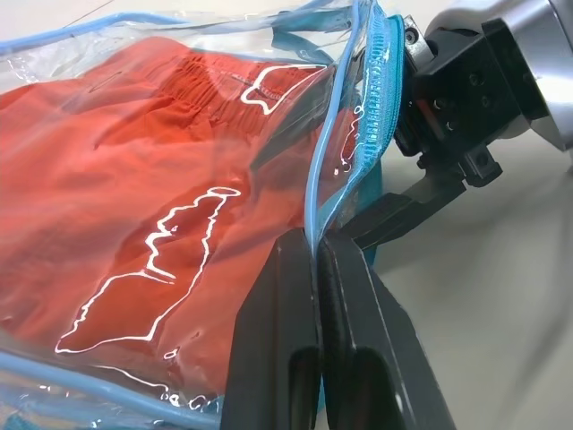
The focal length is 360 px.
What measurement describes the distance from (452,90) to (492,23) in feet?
0.081

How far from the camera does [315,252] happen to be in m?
0.083

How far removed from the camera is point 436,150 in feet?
0.504

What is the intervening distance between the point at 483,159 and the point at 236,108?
0.119 metres

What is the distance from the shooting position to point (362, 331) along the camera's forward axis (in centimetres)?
6.0

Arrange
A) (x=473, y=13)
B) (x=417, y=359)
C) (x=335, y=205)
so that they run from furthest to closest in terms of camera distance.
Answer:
(x=473, y=13) > (x=335, y=205) > (x=417, y=359)

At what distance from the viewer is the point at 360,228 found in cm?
14.8

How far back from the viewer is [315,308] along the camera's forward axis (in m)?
0.063

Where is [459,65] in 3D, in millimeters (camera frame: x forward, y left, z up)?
(130, -64, 56)

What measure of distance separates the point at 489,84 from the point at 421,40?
0.032m

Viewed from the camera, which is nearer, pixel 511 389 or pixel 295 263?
pixel 295 263

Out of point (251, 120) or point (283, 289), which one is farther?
point (251, 120)

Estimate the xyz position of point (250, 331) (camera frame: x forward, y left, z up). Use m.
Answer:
(0.061, 0.006, -0.020)

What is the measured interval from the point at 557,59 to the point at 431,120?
44 millimetres

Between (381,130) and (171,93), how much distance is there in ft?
0.443

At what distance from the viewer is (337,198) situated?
99 millimetres

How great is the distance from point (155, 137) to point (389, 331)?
0.164 meters

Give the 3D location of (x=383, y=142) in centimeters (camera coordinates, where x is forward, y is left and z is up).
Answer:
(11.1, -3.0, 2.3)

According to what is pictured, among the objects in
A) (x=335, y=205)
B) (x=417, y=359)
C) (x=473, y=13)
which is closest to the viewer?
(x=417, y=359)

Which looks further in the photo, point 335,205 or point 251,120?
point 251,120

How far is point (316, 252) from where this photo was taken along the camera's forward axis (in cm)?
8.3

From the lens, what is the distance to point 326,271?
2.92 inches

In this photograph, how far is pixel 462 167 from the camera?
0.151 meters
